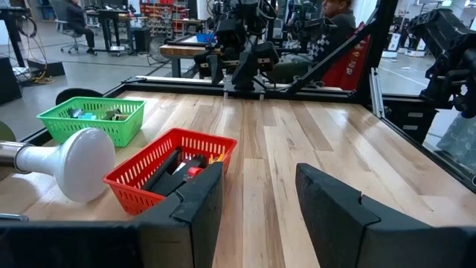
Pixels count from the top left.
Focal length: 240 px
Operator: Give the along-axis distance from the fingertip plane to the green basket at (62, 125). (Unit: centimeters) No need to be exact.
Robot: 30 centimeters
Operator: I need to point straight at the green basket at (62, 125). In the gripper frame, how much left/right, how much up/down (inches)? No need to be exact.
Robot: left by 13 inches / down by 3 inches
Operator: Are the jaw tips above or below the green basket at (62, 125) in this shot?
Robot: below
